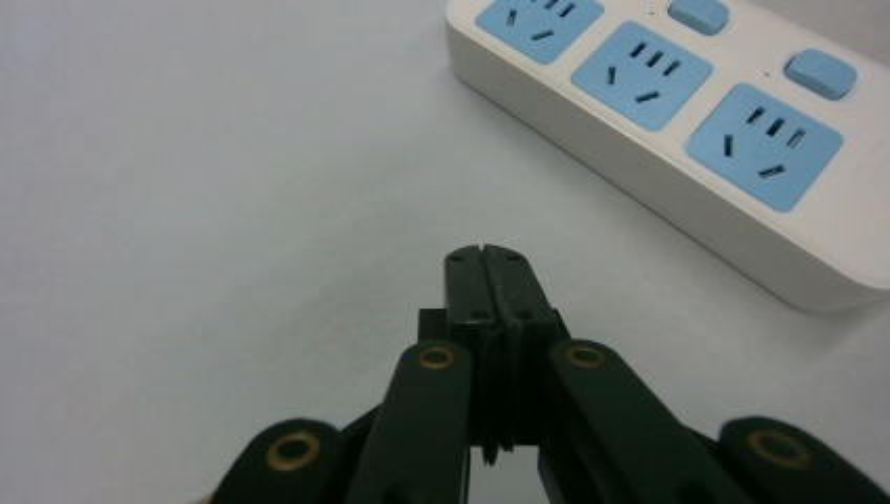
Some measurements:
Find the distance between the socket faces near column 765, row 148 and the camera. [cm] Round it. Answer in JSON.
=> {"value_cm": 13}
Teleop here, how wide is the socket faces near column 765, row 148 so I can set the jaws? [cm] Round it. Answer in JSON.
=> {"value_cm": 3}
